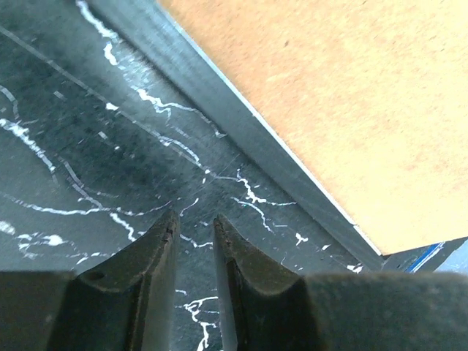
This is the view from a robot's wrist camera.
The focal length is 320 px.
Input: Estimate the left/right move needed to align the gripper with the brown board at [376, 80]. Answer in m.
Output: Right 0.080 meters.
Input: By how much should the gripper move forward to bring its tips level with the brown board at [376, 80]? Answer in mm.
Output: 39 millimeters.
